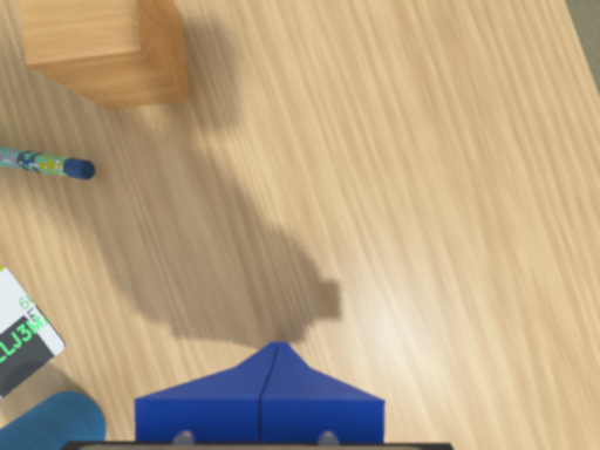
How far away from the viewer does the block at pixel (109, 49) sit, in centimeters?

9.7 centimeters.

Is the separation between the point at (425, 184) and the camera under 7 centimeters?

No.

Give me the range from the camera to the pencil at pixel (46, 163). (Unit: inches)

5.2 inches.

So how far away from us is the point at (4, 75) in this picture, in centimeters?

14.2 centimeters.

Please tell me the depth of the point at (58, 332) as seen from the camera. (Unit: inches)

5.6 inches.

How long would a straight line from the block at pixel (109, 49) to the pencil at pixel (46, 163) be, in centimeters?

7.2 centimeters.

